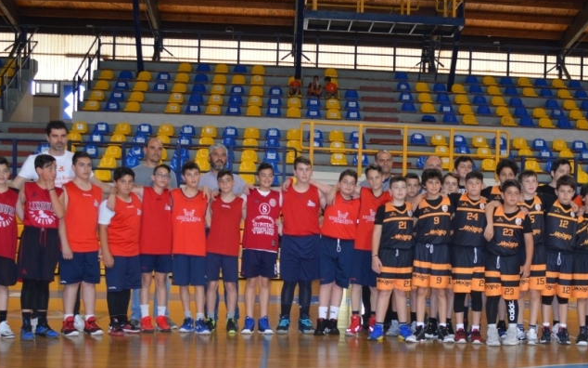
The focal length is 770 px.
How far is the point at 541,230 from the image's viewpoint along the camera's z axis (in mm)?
7757

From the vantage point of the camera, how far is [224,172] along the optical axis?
809 centimetres

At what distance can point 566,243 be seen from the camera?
308 inches

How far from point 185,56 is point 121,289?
17715 millimetres

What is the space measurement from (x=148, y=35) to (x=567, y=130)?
12695 millimetres

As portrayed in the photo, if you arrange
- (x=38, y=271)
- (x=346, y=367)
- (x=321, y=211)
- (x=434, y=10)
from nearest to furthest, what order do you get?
(x=346, y=367)
(x=38, y=271)
(x=321, y=211)
(x=434, y=10)

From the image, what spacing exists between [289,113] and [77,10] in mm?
8286

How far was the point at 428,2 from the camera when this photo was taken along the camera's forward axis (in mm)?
22196

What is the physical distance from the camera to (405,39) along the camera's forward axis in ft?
79.8

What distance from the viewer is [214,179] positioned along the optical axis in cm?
870

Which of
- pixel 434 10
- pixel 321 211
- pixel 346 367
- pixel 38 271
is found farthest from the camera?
pixel 434 10

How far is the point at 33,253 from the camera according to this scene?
7451 millimetres

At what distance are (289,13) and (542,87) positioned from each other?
25.9 ft

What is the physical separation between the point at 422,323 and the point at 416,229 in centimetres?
97

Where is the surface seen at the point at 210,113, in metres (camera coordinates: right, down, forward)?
(-2.16, -1.80, 19.88)

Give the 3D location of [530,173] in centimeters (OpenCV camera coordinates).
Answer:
(241, -11, 778)

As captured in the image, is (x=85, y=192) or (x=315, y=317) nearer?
(x=85, y=192)

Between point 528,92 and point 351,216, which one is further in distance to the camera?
point 528,92

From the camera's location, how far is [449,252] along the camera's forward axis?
25.6 ft

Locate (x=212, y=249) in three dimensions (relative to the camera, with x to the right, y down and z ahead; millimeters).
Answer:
(-853, 688, 8073)

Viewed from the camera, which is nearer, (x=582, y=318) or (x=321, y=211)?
(x=582, y=318)

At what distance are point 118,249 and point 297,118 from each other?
1220 centimetres

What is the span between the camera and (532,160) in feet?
52.5
